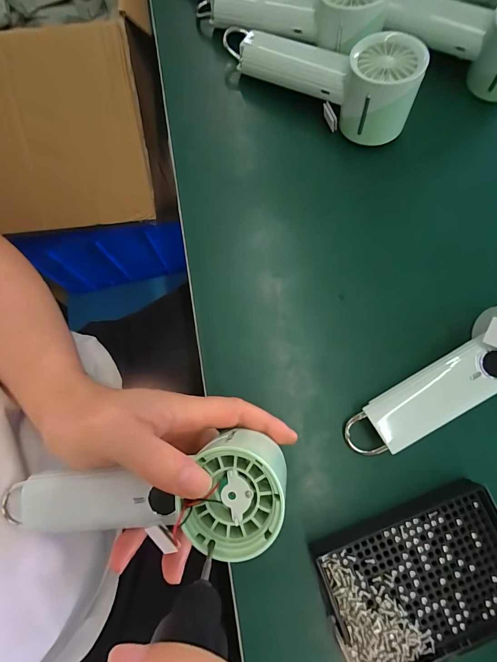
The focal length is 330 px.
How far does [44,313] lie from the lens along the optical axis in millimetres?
279

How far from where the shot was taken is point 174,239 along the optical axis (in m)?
0.911

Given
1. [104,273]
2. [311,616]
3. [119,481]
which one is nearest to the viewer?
[119,481]

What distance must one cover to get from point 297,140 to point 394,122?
0.287ft

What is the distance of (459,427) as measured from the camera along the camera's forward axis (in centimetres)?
25.6

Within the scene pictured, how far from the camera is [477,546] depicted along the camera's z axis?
0.244 meters

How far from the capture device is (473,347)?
0.252 meters

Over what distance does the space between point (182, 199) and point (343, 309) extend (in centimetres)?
20.3

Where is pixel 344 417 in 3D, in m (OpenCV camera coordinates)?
(0.080, 0.073, 0.280)

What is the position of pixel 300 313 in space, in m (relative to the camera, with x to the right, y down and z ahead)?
(0.047, -0.016, 0.300)

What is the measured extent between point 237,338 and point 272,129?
211mm

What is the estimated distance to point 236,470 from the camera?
20.1 centimetres

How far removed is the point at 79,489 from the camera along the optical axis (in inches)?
8.67

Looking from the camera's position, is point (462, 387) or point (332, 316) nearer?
point (462, 387)

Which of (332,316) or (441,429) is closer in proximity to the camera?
(441,429)

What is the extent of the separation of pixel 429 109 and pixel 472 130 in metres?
0.052

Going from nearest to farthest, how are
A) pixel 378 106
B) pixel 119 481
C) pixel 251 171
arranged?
1. pixel 119 481
2. pixel 378 106
3. pixel 251 171

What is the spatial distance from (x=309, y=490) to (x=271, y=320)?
0.142 metres

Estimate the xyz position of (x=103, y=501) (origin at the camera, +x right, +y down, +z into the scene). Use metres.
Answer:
(-0.094, 0.111, 0.217)

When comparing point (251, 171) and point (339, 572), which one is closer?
point (339, 572)

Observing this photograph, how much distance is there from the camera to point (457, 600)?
23.7cm

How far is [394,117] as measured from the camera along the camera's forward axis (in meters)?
0.296

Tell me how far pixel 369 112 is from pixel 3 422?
0.384 metres
